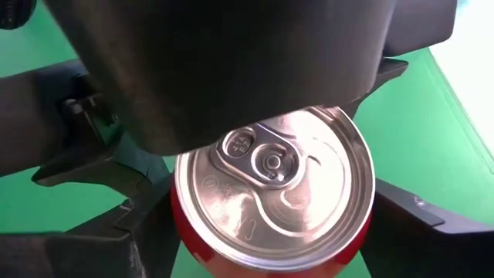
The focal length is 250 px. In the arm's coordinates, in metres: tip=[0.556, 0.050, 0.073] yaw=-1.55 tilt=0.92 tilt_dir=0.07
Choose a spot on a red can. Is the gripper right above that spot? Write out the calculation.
Red can: pixel (272, 202)
Spot straight below the gripper: (270, 181)
Gap right in the picture ≈ 0.000 m
Gap up in the picture ≈ -0.018 m
Picture right, in the arm's axes = (cos(yaw), sin(yaw)) = (cos(-1.55), sin(-1.55)) = (0.021, -1.000)
Picture up, in the arm's axes = (-sin(yaw), cos(yaw)) = (1.000, 0.021)
Move = gap right · picture right + gap up · picture up = 0.000 · (0.021, -1.000) + (-0.018) · (1.000, 0.021) = (-0.018, 0.000) m
New position = tip + move = (0.556, 0.050) + (-0.018, 0.000) = (0.538, 0.050) m
Length of the move = √((-0.018)² + 0.000²) = 0.018 m
Lined up (within 0.02 m)? 0.018 < 0.02, so yes
